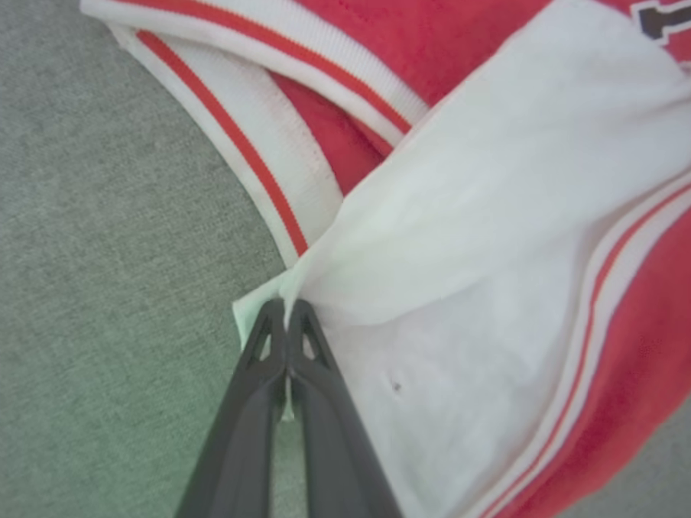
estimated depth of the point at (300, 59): 9.8 centimeters
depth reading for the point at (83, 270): 10.6 centimeters
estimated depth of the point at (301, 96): 10.6 centimeters
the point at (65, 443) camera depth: 10.9 centimeters
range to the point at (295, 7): 9.6 centimeters
